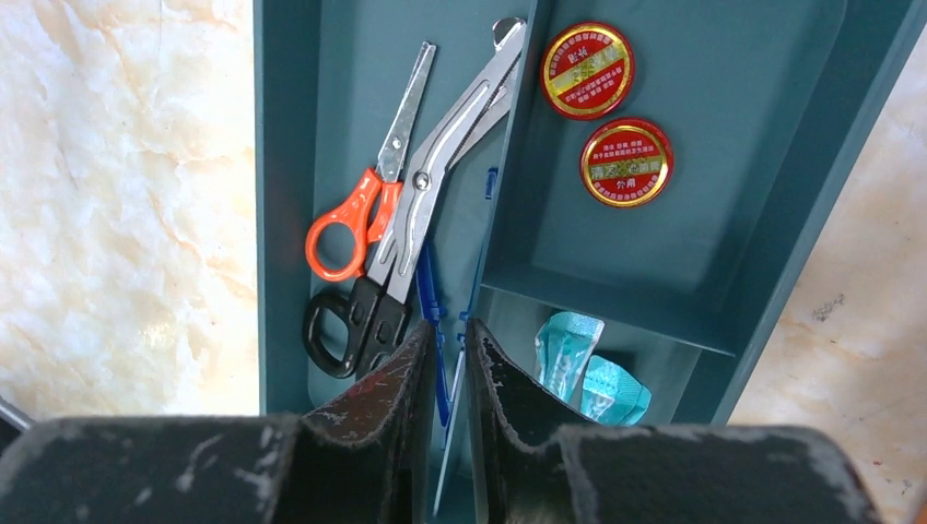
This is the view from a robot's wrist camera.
Prompt: Between the teal packet at pixel [615, 395] and the image centre, which has the larger pixel x-coordinate, the centre or the object?
(A) the centre
(B) the object
Response: B

Prompt: If I push the teal packet at pixel [615, 395] from its right side, will it move away from the centre or toward the centre of the photo?
(A) toward the centre
(B) away from the centre
Response: A

Prompt: If this image were projected onto a see-through screen, is the teal compartment tray at pixel [764, 81] on the left or right for viewers on the projector's side?
(A) right
(B) left
Response: A

Prompt: In a 1x2 grid whose cells are indexed by decreasing x, which cell contains the teal compartment tray at pixel [764, 81], column 1 or column 0?
(A) column 1
(B) column 0
Response: B

